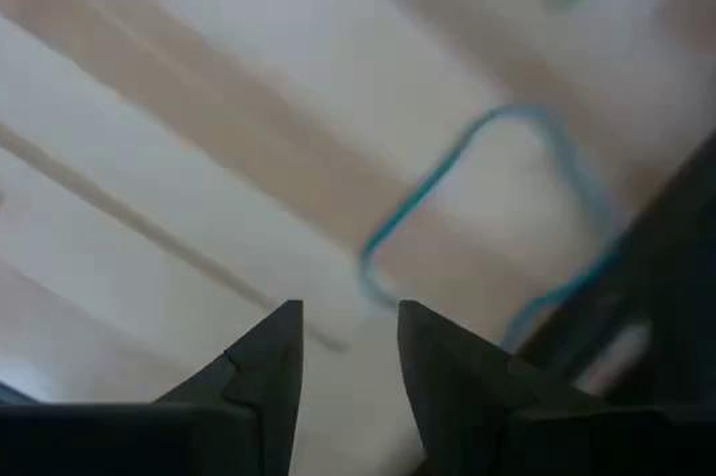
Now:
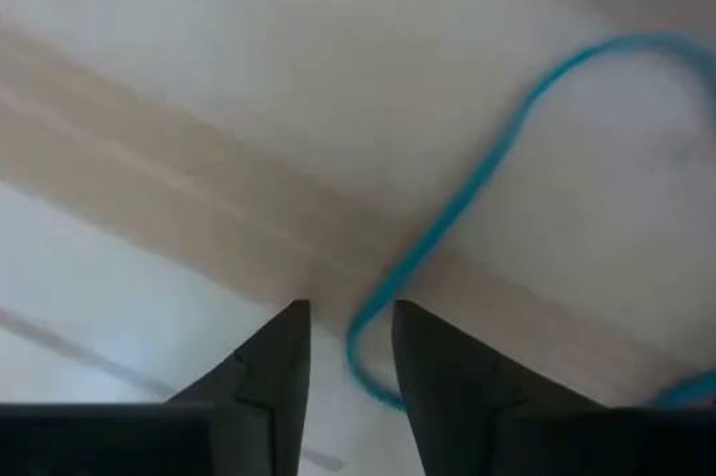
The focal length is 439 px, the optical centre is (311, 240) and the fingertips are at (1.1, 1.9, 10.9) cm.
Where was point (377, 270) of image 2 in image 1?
[384, 211]
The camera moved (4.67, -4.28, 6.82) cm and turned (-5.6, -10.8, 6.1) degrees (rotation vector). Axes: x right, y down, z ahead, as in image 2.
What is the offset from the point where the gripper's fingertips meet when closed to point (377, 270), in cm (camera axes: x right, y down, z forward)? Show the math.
In image 1: (384, 211)
Lens distortion: small
Corrected for the turn = (384, 211) rotated by (5.6, 10.8, -6.1) degrees = (468, 152)
Parallax in y = 152 - 270 = -118 px
Pixels from centre = 152 - 240 = -88 px
Depth = (focal length * move down - pixels from centre * move ahead) / parallax = (439 * (-4.28) - (-88) * 6.82) / (-118) = (-1878.92 - (-600.16)) / (-118) = -1278.76 / (-118) = 10.8 cm
Right of the camera = (x - centre x) * depth / focal length = (377 - 311) * 10.8 / 439 = 1.6 cm
Down from the camera = (y - centre y) * depth / focal length = (270 - 240) * 10.8 / 439 = 0.7 cm
Offset = (right, down, depth) - fingertips = (1.6, 0.7, 10.8) - (1.1, 1.9, 10.9) = (0.5, -1.2, -0.1) cm
Between the fingers? maybe
